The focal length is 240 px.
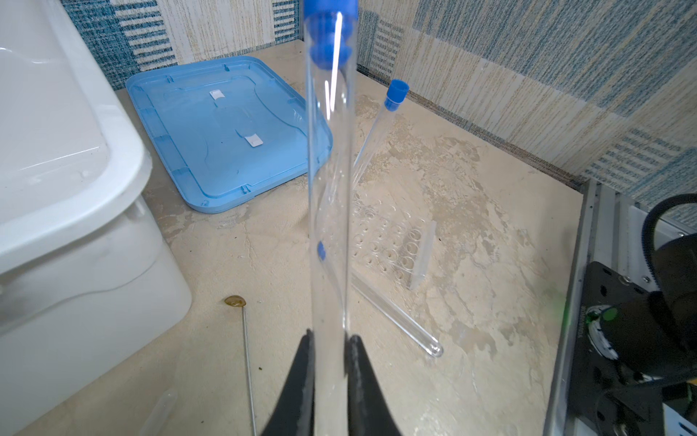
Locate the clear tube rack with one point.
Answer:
[392, 242]

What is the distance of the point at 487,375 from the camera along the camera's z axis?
23.5 centimetres

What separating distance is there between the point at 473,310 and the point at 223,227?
0.983 feet

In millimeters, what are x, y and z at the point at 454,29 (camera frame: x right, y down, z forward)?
(234, -326, 472)

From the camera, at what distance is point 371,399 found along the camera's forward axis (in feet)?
0.215

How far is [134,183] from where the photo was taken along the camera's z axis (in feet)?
0.341

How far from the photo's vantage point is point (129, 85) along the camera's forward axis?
1.353ft

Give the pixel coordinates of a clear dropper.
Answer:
(158, 411)

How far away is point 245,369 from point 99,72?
226mm

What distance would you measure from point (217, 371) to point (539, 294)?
0.360 m

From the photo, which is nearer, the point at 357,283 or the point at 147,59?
the point at 357,283

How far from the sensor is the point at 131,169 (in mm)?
105

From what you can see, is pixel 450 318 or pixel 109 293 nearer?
pixel 109 293

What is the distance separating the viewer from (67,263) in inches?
4.26

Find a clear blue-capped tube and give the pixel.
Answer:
(327,181)

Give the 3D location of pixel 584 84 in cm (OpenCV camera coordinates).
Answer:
(40.4, -18.9, 39.3)

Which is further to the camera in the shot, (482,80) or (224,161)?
(482,80)

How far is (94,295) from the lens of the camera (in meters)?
0.133

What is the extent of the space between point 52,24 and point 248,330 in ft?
0.861

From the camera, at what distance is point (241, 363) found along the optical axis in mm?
215
